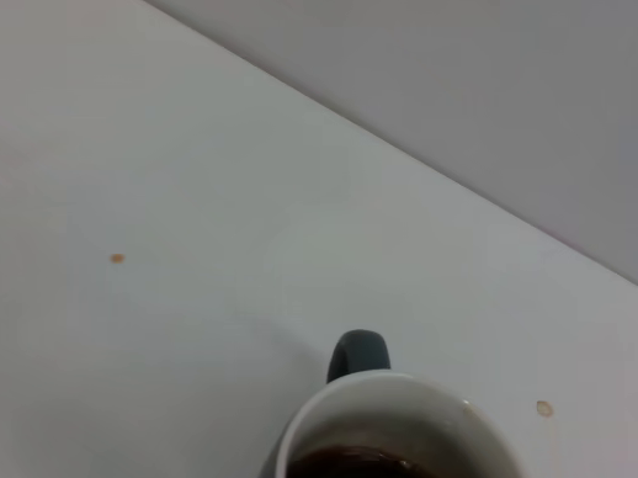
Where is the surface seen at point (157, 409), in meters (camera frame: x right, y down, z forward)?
(-0.070, 0.073, 0.320)

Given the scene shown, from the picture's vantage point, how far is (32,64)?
474mm

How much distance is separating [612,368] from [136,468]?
23.2cm

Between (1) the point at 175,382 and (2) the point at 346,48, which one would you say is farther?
(2) the point at 346,48

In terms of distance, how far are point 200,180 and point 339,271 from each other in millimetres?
98

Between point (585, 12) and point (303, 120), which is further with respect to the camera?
point (303, 120)

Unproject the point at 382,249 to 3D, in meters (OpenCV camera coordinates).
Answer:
(0.035, 0.006, 0.407)

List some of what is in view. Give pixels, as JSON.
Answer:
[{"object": "cup", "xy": [399, 467]}]

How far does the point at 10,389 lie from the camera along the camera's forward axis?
1.039 ft

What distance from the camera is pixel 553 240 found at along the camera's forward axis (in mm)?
432

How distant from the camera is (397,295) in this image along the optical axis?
0.386m

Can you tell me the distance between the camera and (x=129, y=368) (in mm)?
332

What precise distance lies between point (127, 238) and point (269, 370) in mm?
106

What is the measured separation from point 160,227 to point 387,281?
0.123 meters

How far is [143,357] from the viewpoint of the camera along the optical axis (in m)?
0.337

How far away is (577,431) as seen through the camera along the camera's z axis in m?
0.346

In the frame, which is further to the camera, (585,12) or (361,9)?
(361,9)

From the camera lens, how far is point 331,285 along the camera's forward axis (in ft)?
1.261
